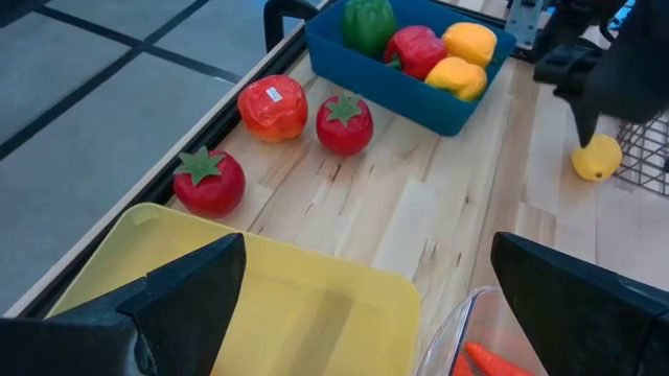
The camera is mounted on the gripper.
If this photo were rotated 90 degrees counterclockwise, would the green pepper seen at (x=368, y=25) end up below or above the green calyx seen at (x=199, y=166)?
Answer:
above
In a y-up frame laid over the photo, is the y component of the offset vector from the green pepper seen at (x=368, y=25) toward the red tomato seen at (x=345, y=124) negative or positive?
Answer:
negative
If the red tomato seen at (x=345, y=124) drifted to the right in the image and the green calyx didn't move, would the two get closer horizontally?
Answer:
no
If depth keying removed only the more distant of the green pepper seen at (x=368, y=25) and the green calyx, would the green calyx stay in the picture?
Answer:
yes
